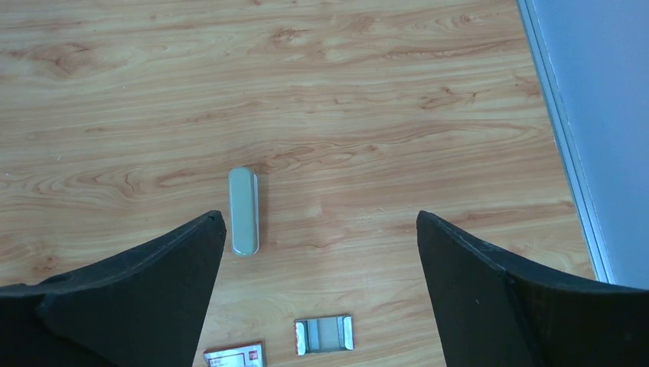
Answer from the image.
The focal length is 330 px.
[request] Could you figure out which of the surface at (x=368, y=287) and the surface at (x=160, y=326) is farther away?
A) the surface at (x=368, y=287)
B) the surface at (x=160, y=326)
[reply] A
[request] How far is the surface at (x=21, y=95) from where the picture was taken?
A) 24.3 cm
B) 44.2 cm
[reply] B
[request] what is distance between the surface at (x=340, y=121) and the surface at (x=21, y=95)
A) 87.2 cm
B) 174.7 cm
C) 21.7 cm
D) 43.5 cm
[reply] D
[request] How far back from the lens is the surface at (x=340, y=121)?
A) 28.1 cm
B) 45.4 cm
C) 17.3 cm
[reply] B
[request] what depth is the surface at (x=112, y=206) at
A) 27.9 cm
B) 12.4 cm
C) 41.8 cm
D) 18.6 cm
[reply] C
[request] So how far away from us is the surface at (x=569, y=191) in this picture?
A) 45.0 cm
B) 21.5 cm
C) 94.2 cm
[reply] A
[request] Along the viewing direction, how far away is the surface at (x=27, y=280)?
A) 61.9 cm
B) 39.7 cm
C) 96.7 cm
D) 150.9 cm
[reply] B
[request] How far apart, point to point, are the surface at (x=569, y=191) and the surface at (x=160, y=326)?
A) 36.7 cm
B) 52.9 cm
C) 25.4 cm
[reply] B
